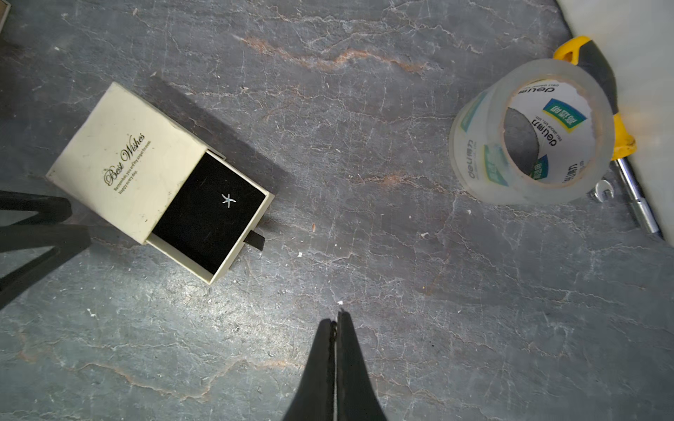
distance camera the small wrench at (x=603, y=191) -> I'd say 22.9 centimetres.
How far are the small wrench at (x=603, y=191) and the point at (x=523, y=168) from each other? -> Around 8.5 centimetres, point to point.
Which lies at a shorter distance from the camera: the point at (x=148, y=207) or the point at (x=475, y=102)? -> The point at (x=148, y=207) is closest.
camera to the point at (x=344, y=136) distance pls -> Approximately 21.4 centimetres.
